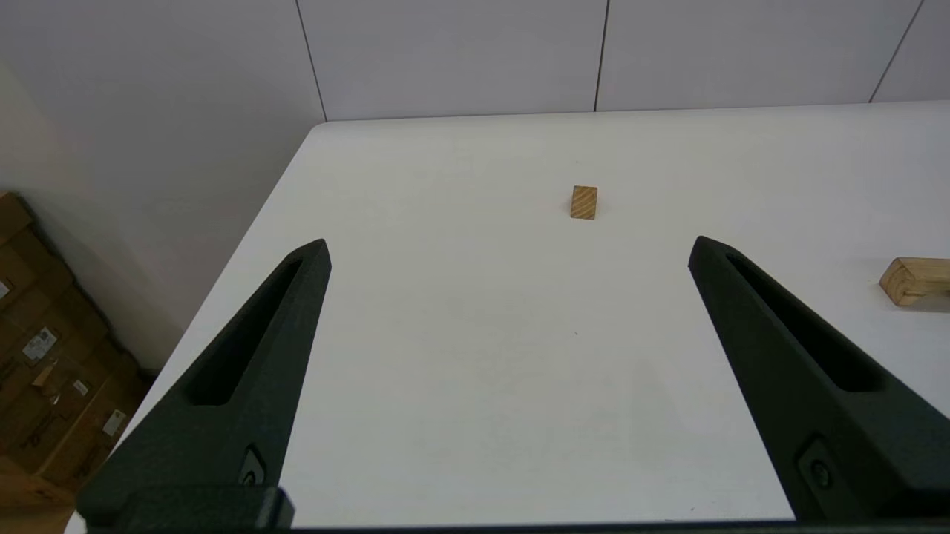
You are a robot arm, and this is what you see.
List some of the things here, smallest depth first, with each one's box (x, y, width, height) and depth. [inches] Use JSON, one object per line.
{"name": "wooden block", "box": [879, 257, 71, 49], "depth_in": 15.0}
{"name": "wooden block", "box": [571, 185, 26, 35], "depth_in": 19.6}
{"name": "brown cardboard box", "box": [0, 191, 32, 54], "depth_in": 33.3}
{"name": "brown cardboard box", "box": [0, 229, 53, 80], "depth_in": 34.2}
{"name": "brown cardboard box", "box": [0, 260, 72, 94], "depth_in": 34.5}
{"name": "brown cardboard box", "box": [0, 357, 108, 116], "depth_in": 36.0}
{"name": "brown cardboard box", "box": [11, 286, 84, 81], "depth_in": 37.5}
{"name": "brown cardboard box", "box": [42, 376, 96, 116], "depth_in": 41.6}

